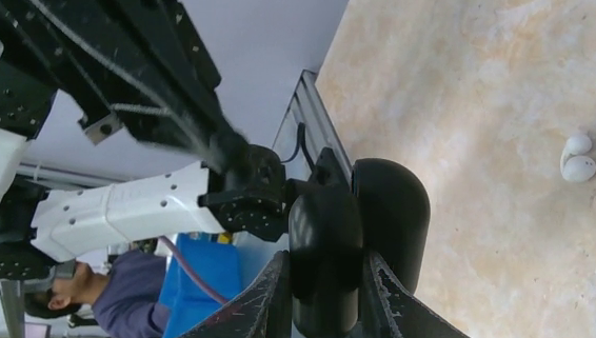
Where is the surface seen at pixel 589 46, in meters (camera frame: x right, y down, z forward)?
(0.177, -0.074, 0.263)

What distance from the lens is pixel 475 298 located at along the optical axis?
1.010 ft

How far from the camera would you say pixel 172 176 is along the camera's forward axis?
0.479m

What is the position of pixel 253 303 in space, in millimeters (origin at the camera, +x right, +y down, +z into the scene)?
(-9, 29, 97)

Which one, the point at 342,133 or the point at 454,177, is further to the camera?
the point at 342,133

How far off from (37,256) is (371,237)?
46.7 centimetres

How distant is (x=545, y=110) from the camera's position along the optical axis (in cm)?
28.5

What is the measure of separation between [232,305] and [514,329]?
242 millimetres

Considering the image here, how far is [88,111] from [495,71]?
276 mm

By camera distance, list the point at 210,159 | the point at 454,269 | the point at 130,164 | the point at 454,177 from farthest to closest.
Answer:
the point at 130,164 → the point at 454,177 → the point at 454,269 → the point at 210,159

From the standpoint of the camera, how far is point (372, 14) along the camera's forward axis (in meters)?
0.564

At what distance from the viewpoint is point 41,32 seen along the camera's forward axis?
21.9 cm

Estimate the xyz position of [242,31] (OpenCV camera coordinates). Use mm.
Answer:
(-80, -205, 704)

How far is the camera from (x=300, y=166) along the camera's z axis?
0.683 meters

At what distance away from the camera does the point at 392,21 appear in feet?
1.680

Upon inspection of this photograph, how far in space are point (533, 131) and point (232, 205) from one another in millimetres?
277

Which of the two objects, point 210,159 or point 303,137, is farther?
point 303,137

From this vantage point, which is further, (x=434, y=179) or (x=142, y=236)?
(x=142, y=236)

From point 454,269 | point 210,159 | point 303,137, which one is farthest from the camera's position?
point 303,137

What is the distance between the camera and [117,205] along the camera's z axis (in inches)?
18.64

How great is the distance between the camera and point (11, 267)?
49.7 cm

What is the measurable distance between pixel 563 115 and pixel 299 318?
222 mm

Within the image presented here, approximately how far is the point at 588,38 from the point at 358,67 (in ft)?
1.070
